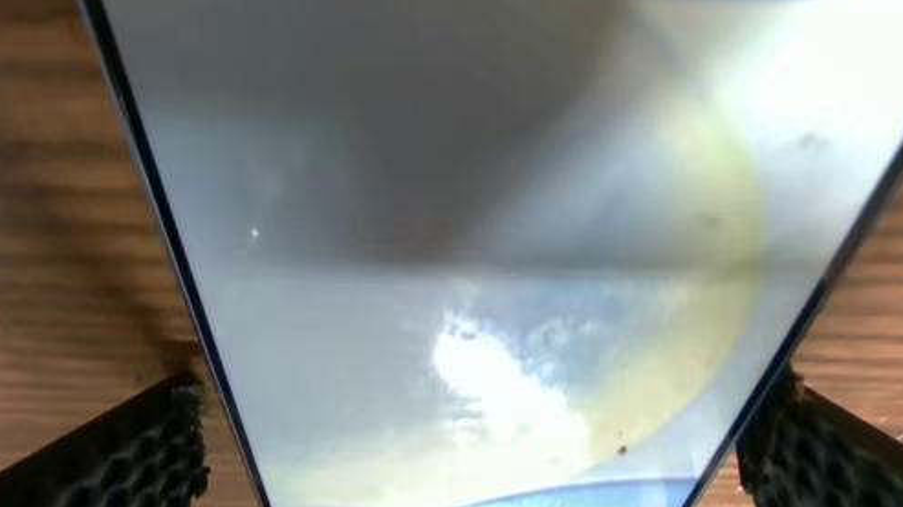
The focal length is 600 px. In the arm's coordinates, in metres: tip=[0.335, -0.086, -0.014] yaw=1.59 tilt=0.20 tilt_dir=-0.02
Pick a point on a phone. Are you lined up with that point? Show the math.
Phone: pixel (532, 101)
Spot straight below the gripper: (447, 407)
Offset right in the image ~ 0.009 m
Offset up in the image ~ 0.055 m
Image right, in the arm's axes = (cos(yaw), sin(yaw)) = (cos(1.59), sin(1.59)) = (-0.019, 1.000)
Image up, in the arm's axes = (-sin(yaw), cos(yaw)) = (-1.000, -0.019)
Move = offset right * image right + offset up * image up = 0.009 * (-0.019, 1.000) + 0.055 * (-1.000, -0.019) = (-0.055, 0.008) m
Target = tip + move = (0.335, -0.086) + (-0.055, 0.008) = (0.280, -0.078) m
Length of the move = sqrt((-0.055)**2 + 0.008**2) = 0.056 m
Lined up (within 0.02 m)? 0.056 >= 0.02, so no
